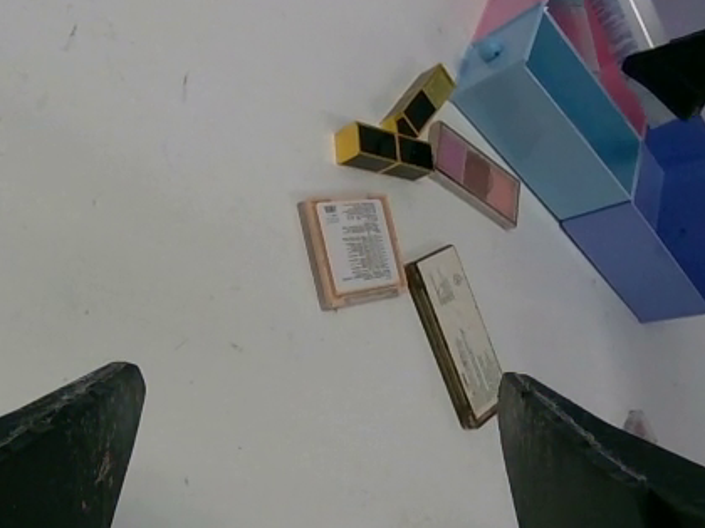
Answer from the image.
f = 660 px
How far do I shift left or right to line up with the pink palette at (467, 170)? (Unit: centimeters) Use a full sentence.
The sideways correction needed to align the end effector with the pink palette at (467, 170) is 10.3 cm to the right.
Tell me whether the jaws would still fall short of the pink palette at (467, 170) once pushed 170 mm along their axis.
Yep.
